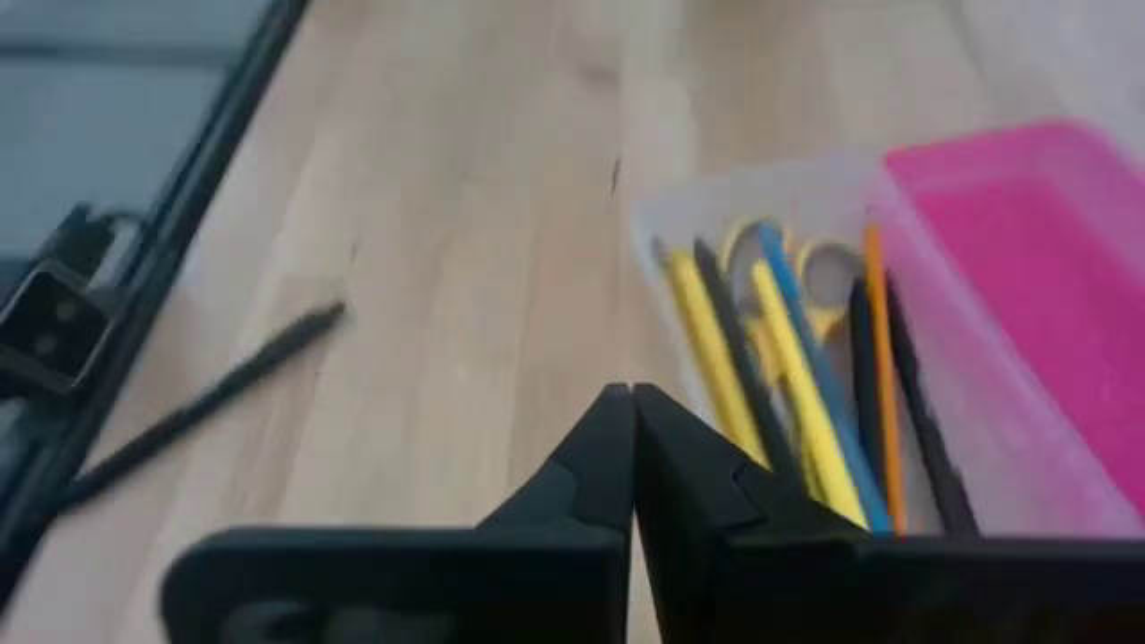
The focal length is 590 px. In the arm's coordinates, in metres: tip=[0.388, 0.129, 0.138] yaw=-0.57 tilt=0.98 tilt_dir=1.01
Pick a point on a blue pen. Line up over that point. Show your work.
Blue pen: at (872, 501)
Going straight down, the gripper lands at: (601, 584)
Error right in the picture ≈ 0.106 m
Error up in the picture ≈ 0.026 m
Picture right, in the arm's axes = (cos(yaw), sin(yaw)) = (cos(-0.57), sin(-0.57)) = (0.842, -0.540)
Picture up, in the arm's axes = (-sin(yaw), cos(yaw)) = (0.540, 0.842)
Move = error right × picture right + error up × picture up = 0.106 × (0.842, -0.540) + 0.026 × (0.540, 0.842) = (0.103, -0.035) m
Target = tip + move = (0.388, 0.129) + (0.103, -0.035) = (0.491, 0.094) m
Length of the move = √(0.103² + (-0.035)²) = 0.109 m
Lined up to begin with (within 0.02 m)? 0.109 ≥ 0.02, so no
